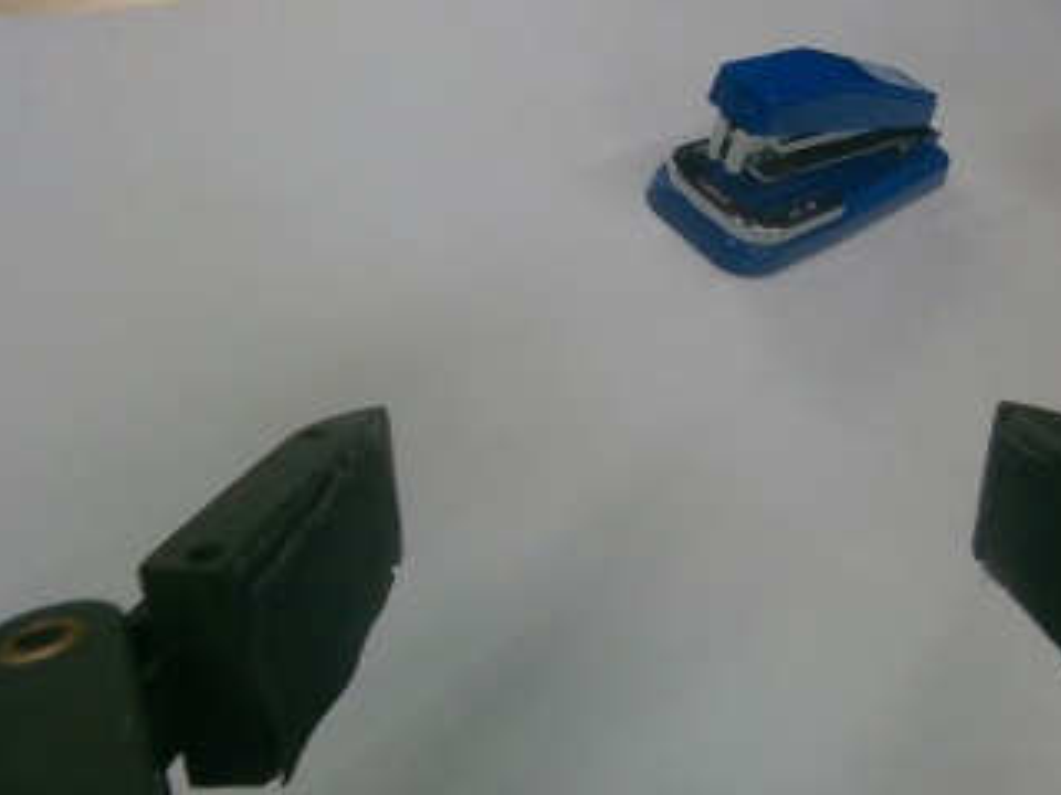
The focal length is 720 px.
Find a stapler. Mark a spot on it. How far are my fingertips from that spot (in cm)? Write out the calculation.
Where the fingertips would meet: pixel (682, 438), depth ≈ 11.2 cm
Stapler: pixel (820, 157), depth ≈ 24.9 cm
Ahead = object depth − fingertip depth = 24.9 − 11.2 = 13.7 cm
Right of the fingertips ≈ 6.1 cm
Down from the fingertips ≈ -9.0 cm
Distance = √(ahead² + right² + down²) = √(13.7² + 6.1² + (-9.0)²) = 17.5 cm
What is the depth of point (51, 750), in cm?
4.9
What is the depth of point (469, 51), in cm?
30.2
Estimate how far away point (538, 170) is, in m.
0.26
